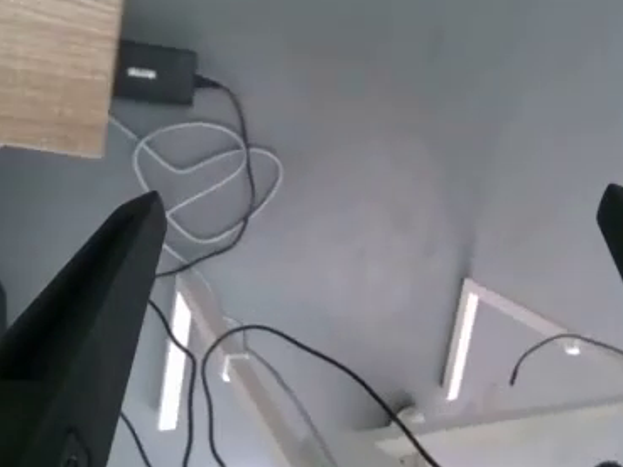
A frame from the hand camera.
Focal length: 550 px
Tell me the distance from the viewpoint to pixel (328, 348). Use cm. Pixel (328, 348) sits about 129 centimeters away.
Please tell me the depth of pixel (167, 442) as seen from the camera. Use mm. Somewhere near 1204 millimeters.
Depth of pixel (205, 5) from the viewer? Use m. Looks like 0.96 meters.
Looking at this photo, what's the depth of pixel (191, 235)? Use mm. Approximately 1062 millimeters.
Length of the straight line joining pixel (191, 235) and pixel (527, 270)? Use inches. Around 37 inches.
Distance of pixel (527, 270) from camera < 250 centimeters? yep
